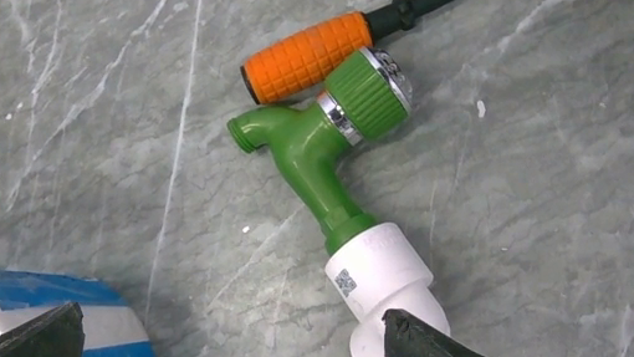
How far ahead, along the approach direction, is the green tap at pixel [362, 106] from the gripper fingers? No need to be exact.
The green tap at pixel [362, 106]: 0.12m.

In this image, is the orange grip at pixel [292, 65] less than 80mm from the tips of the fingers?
no

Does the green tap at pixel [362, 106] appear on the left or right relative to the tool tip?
Should be right.

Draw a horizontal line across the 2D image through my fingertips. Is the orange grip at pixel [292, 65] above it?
Yes.

